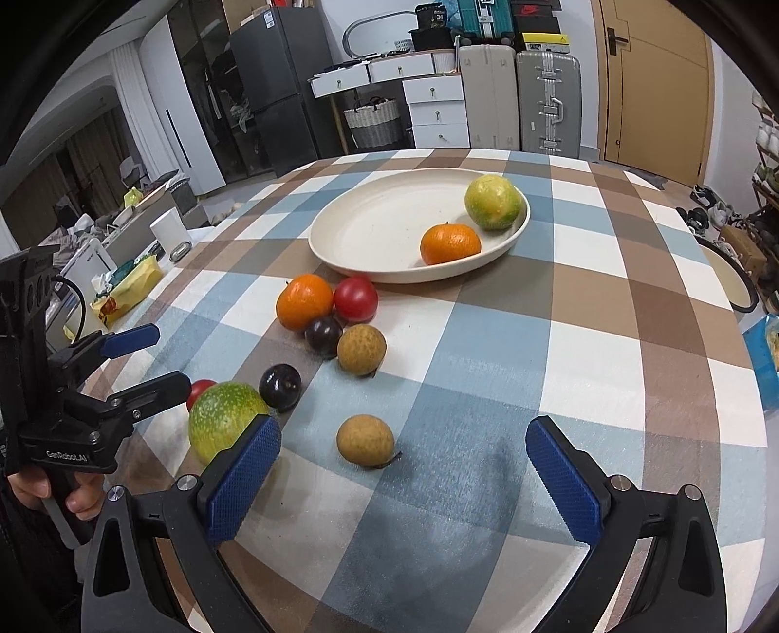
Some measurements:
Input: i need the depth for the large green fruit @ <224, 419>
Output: Its depth is about 4.7 in.
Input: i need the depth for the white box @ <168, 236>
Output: Its depth is about 24.0 in.
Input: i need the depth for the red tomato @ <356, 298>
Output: Its depth is about 7.1 in.
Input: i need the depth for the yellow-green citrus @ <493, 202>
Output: Its depth is about 8.2 in.
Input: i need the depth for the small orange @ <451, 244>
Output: Its depth is about 7.2 in.
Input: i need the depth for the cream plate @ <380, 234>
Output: Its depth is about 10.5 in.
